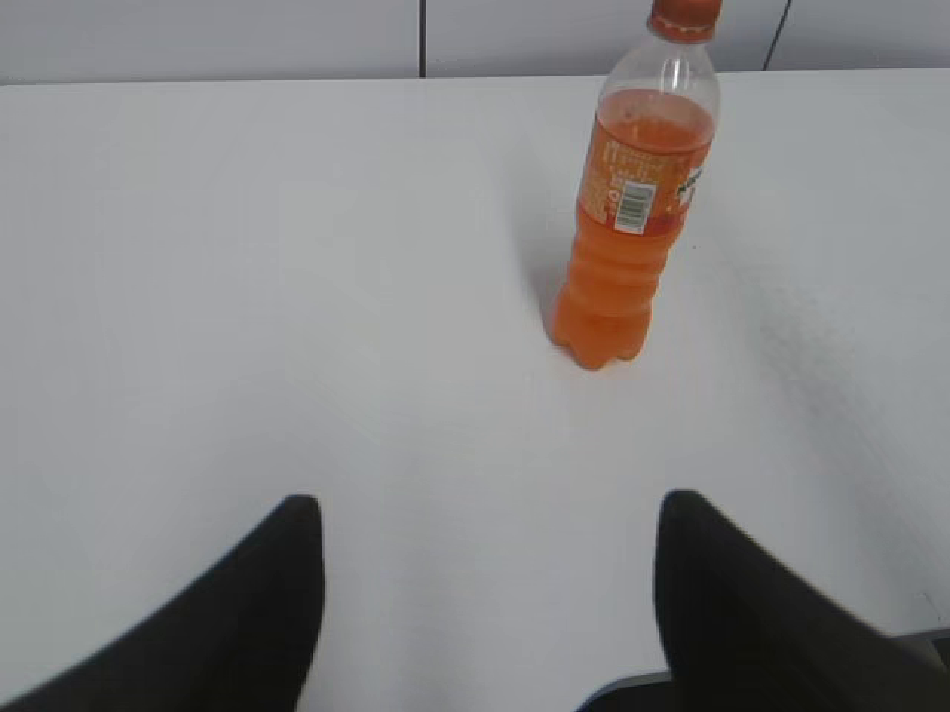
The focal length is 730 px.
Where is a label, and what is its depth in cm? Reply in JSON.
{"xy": [631, 189], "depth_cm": 32.9}
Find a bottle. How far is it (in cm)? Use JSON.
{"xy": [658, 110], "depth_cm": 30.4}
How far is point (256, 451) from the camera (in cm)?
35.9
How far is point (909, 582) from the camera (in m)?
0.338
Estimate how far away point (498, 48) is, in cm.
64.8
